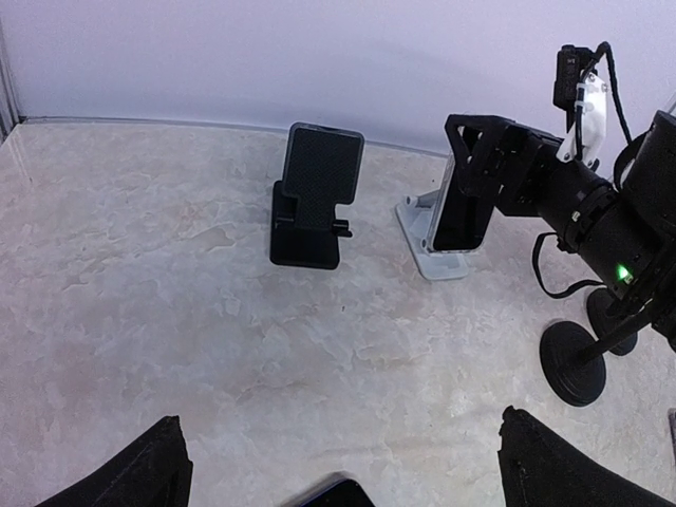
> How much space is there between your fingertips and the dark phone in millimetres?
The separation between the fingertips and the dark phone measures 199 millimetres.
